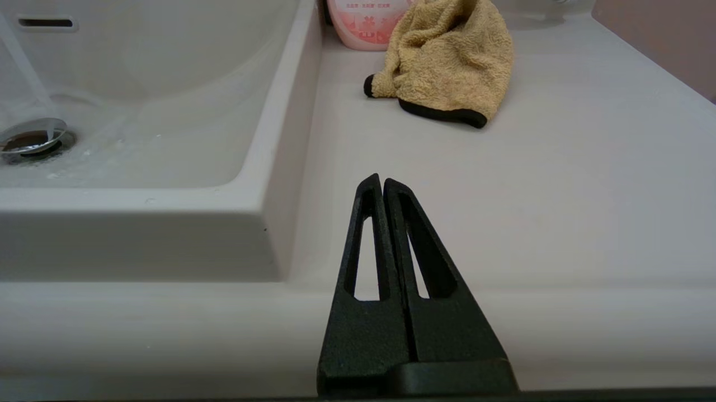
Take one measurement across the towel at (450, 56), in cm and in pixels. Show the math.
True size ≈ 11.8 cm
Edges: (389, 41), (511, 72)
Size in pixels = √((511 − 389)² + (72 − 41)²) = 126 px
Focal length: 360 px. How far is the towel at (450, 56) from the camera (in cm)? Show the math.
Depth = focal length × true size / size in pixels = 360 × 11.8 / 126 = 33.7 cm
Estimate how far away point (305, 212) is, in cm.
23.8
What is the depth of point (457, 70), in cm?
32.4
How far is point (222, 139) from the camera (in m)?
0.345
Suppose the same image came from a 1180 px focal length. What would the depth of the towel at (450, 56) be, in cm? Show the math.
Depth = focal length × true size / size in pixels = 1180 × 11.8 / 126 = 110.5 cm
